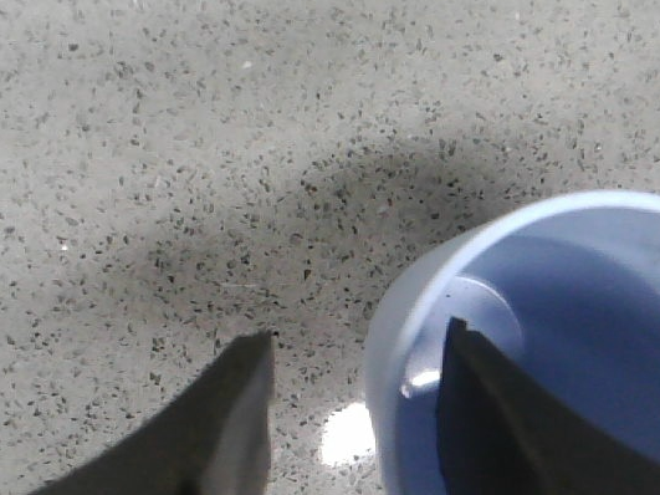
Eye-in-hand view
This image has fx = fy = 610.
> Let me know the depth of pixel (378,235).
0.204 m
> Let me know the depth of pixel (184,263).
0.199 m
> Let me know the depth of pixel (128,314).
0.198 m
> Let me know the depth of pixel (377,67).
0.206 m
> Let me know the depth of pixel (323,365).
0.201 m
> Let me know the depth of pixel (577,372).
0.175 m
